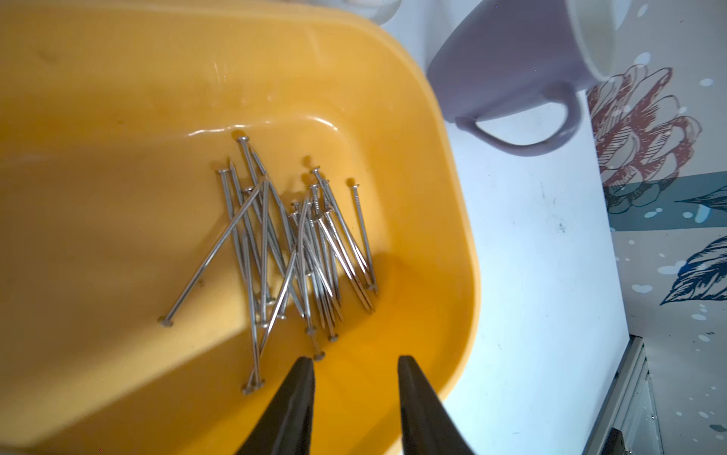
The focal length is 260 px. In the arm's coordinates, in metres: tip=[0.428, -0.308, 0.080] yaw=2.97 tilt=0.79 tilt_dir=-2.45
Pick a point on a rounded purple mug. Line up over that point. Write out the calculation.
Rounded purple mug: at (528, 51)
Spot straight below the gripper: (300, 325)
Gap right in the picture: about 0.108 m
Gap up in the picture: about 0.151 m
Picture right, in the arm's axes = (cos(yaw), sin(yaw)) = (cos(2.97), sin(2.97)) = (-0.985, 0.171)
Picture up, in the arm's axes = (-sin(yaw), cos(yaw)) = (-0.171, -0.985)
Move = gap right * picture right + gap up * picture up = 0.108 * (-0.985, 0.171) + 0.151 * (-0.171, -0.985) = (-0.132, -0.130) m
New position = tip + move = (0.428, -0.308) + (-0.132, -0.130) = (0.296, -0.438) m
Length of the move = sqrt((-0.132)^2 + (-0.130)^2) = 0.185 m
Lined up already (within 0.02 m)? 0.185 >= 0.02, so no
